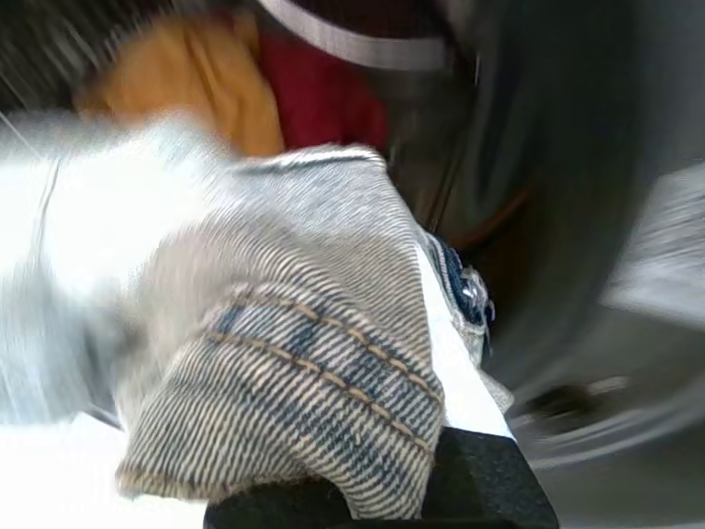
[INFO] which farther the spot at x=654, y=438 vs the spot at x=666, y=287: the spot at x=654, y=438
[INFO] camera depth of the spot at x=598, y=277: 196 mm
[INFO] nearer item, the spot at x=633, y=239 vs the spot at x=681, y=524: the spot at x=633, y=239
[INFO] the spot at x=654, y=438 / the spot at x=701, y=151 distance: 127 mm
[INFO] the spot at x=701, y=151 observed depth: 149 mm
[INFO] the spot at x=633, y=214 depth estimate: 173 mm
